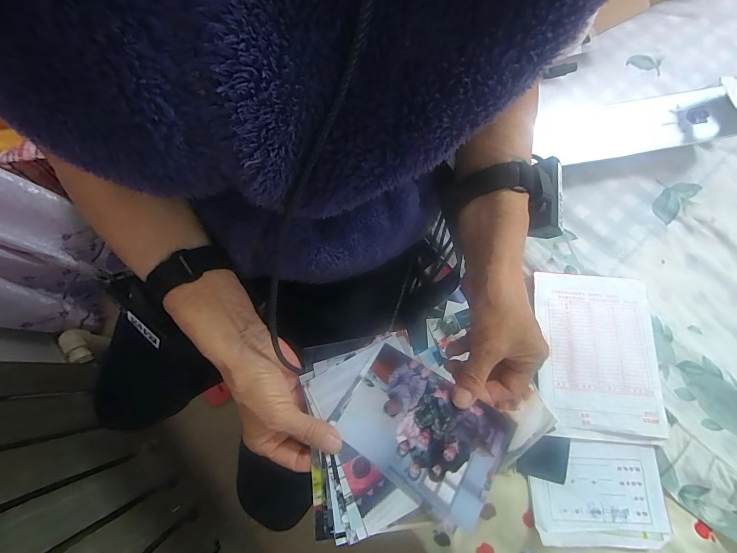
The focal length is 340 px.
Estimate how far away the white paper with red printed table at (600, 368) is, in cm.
40.5
